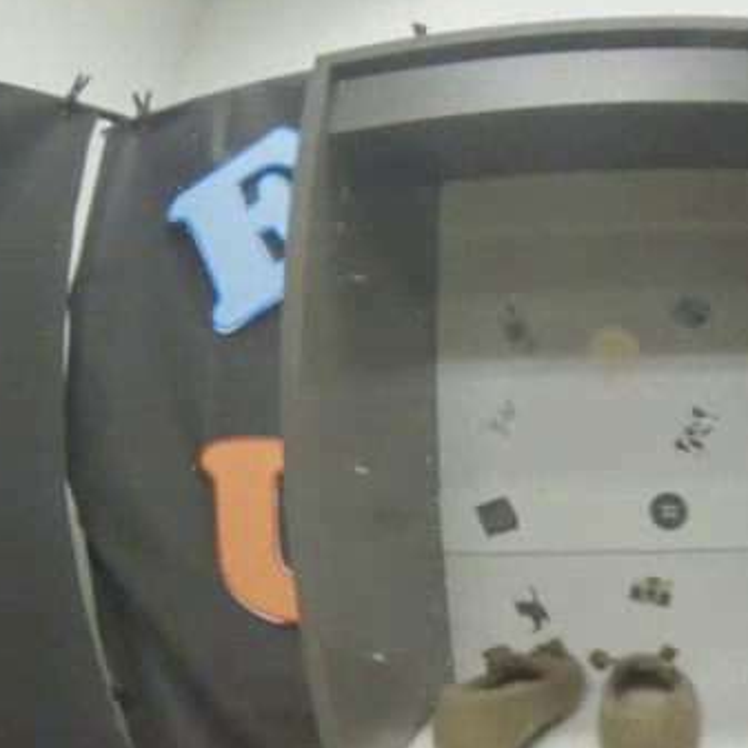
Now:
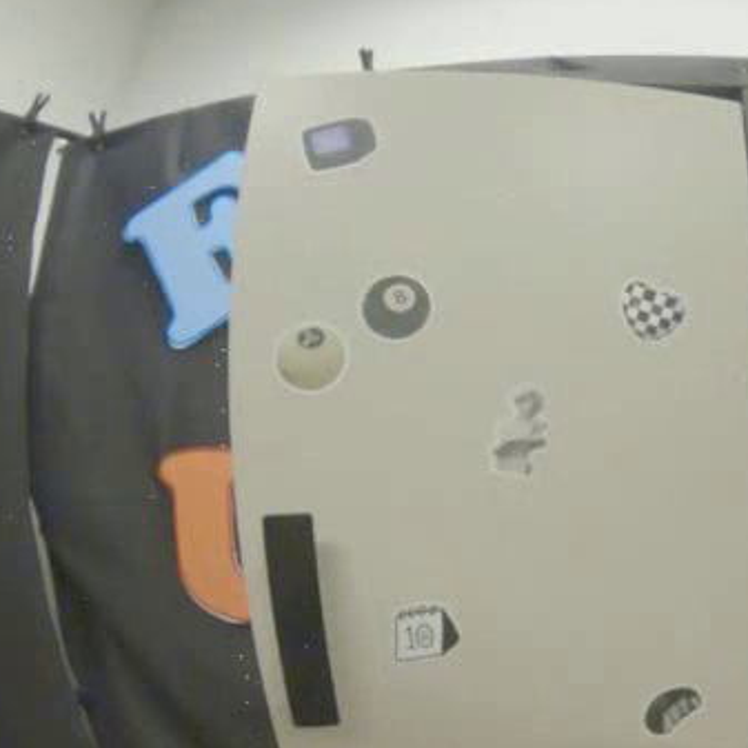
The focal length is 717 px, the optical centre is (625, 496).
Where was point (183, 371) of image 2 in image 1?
[229, 356]
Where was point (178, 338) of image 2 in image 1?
[224, 322]
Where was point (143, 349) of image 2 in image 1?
[188, 333]
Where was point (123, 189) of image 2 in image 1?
[167, 170]
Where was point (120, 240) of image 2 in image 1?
[165, 222]
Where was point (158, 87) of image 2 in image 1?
[207, 69]
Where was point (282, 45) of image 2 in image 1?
[335, 27]
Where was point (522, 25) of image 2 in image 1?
[582, 2]
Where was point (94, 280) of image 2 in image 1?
[137, 262]
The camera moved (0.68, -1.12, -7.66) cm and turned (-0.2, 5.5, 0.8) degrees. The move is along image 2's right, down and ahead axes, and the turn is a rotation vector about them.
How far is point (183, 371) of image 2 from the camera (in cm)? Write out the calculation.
Match in image 1: (229, 356)
Lens distortion: too large to triangulate
Depth ~ 98.7 cm
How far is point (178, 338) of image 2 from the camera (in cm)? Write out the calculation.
Match in image 1: (224, 322)
Lens distortion: too large to triangulate
Depth ~ 98.9 cm
